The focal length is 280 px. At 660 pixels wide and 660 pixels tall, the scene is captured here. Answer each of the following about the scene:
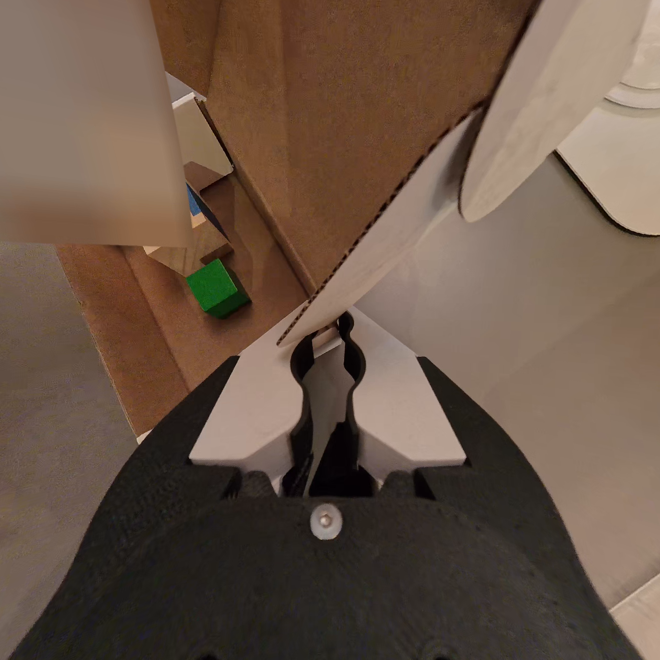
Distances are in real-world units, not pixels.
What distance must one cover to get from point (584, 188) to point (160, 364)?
294 millimetres

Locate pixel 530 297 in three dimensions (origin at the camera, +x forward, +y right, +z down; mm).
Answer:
(174, 126, -20)

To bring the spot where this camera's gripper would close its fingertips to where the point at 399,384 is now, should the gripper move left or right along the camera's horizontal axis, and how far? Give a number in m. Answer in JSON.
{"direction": "right", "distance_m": 0.021}

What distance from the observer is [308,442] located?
79mm

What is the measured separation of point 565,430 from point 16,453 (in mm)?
346

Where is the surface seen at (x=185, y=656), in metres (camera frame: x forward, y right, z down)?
(0.036, -0.019, 0.043)

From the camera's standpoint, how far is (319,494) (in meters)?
0.165

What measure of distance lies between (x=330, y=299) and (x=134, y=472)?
0.060 metres

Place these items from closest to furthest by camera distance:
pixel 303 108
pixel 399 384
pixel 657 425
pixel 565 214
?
pixel 399 384 < pixel 303 108 < pixel 657 425 < pixel 565 214

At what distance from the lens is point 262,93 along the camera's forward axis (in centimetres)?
12.0

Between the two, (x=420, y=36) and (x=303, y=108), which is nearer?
(x=420, y=36)

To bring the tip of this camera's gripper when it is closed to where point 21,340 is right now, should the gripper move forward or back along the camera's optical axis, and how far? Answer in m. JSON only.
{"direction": "forward", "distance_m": 0.045}

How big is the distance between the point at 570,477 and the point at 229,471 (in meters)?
0.192

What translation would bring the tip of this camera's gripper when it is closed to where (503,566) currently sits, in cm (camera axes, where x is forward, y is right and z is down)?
(-10.8, 2.7, 5.3)

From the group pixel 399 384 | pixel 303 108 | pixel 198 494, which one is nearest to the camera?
pixel 198 494

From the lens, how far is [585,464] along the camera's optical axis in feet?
0.514

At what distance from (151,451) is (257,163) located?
5.22 inches

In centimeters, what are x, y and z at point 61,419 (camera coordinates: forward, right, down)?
(18.5, -18.0, 6.0)

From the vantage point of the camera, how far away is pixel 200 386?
82 millimetres

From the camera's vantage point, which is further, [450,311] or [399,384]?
[450,311]

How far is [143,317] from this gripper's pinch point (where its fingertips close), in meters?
0.123

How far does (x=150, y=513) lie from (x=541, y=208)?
0.808 ft

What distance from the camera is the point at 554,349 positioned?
0.168 meters

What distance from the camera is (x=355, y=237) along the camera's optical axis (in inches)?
4.15

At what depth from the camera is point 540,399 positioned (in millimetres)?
164

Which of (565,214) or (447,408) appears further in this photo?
(565,214)

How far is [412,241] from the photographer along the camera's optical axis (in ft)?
0.257
